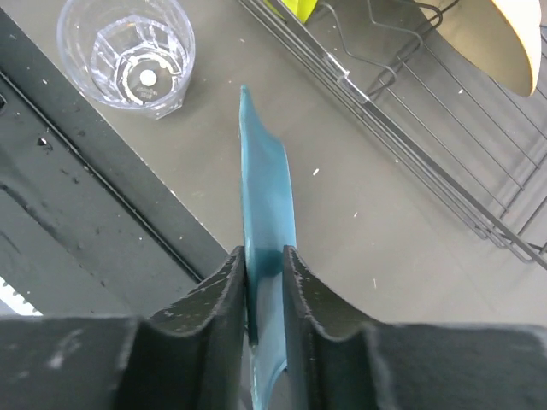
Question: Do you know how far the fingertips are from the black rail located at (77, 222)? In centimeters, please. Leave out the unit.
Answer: 22.3

